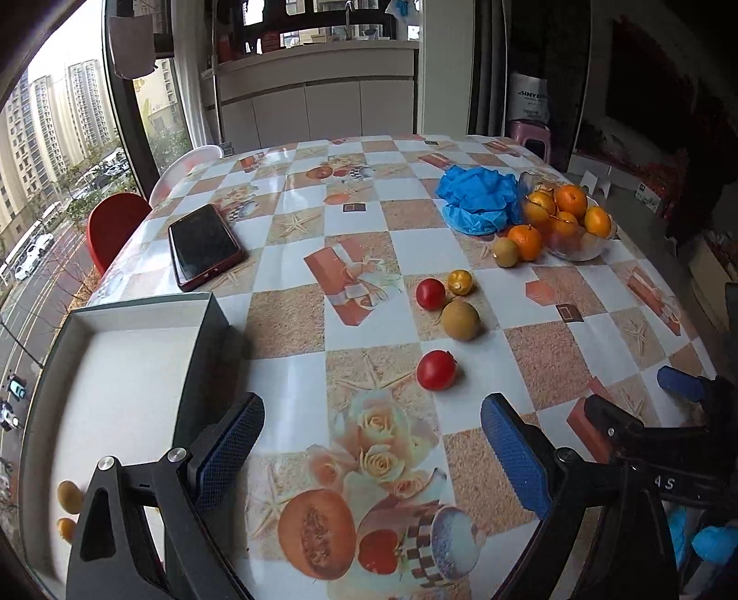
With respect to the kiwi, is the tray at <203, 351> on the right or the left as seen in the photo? left
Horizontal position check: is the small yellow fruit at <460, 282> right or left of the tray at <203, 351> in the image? right
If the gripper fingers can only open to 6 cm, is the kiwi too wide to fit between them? no
